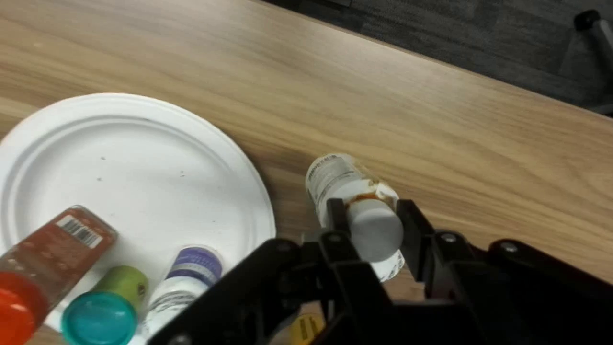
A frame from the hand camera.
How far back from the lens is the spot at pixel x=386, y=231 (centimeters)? 16 centimeters
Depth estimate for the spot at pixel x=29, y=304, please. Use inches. 8 inches
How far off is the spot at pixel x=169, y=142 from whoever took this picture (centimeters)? 27 centimeters
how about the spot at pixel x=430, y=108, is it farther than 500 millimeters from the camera No
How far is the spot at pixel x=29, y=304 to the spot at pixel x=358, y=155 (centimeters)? 24 centimeters
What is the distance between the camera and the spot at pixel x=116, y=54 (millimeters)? 258 millimeters
